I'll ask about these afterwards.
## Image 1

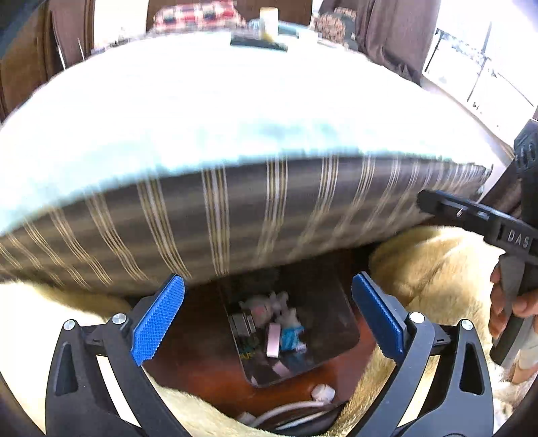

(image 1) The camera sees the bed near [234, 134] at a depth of 4.4 inches.
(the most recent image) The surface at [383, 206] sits 7.8 inches from the camera.
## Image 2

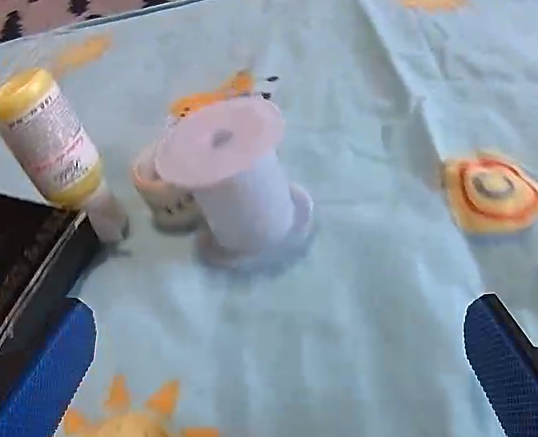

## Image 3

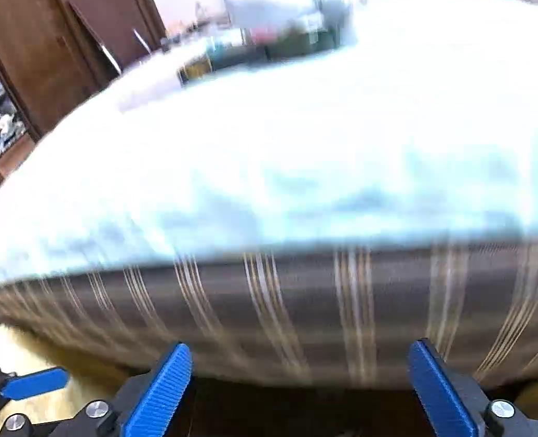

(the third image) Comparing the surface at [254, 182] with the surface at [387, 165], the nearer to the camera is the surface at [387, 165].
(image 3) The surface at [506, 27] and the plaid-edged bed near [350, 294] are 11.4 inches apart.
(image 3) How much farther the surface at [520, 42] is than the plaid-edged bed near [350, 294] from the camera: 1.1 inches.
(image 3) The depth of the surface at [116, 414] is 2.7 inches.
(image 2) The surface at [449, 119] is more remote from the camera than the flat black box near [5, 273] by 1.4 inches.
